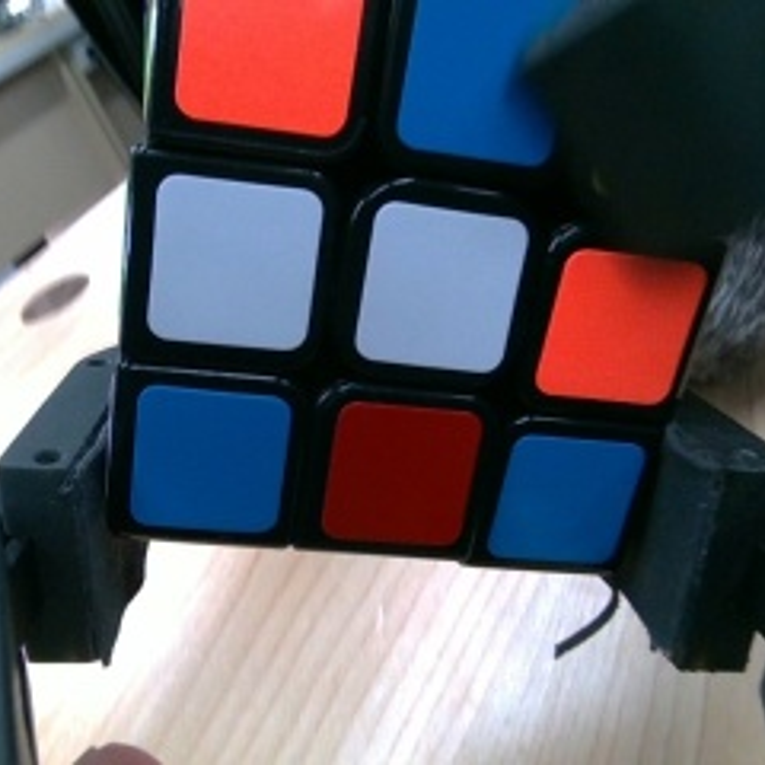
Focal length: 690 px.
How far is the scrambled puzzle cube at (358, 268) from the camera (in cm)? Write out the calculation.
Physical size ≈ 6.2 cm
Opposite edges: (128, 250), (706, 297)
Apparent size = √((706 - 128)² + (297 - 250)²) = 580 px
Depth = focal length · physical size / apparent size = 690 · 6.2 / 580 = 7.4 cm
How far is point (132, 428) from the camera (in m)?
0.077
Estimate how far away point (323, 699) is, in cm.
16.2
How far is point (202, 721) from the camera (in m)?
0.170
